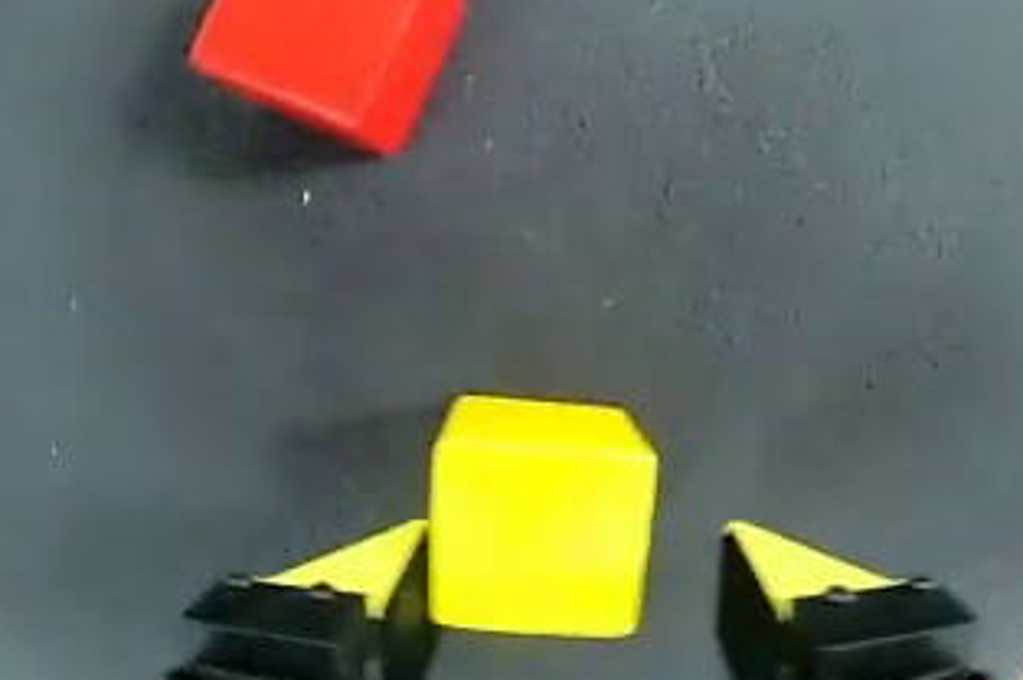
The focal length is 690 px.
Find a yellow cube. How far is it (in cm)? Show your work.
Position in the image: (540, 488)
Opposite edges: (431, 509), (653, 528)
Apparent size = √((653 − 431)² + (528 − 509)²) = 223 px
Physical size ≈ 3.1 cm
Depth = focal length × physical size ÷ apparent size = 690 × 3.1 ÷ 223 = 9.6 cm
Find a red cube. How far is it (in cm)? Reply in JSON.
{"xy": [338, 11], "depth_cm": 8.6}
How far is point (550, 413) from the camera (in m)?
0.11
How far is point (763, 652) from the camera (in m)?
0.08
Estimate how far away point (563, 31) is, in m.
0.12
